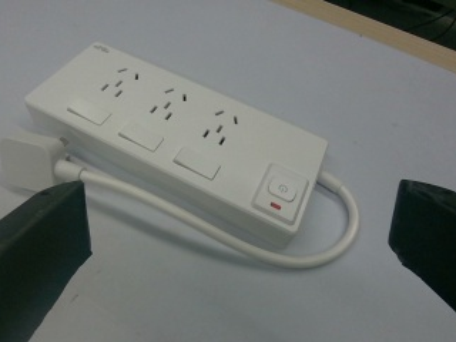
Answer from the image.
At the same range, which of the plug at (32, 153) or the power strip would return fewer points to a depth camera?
the plug
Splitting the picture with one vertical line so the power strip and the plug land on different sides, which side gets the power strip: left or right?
right
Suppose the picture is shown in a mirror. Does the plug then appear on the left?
no
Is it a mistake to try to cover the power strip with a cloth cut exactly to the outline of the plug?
yes
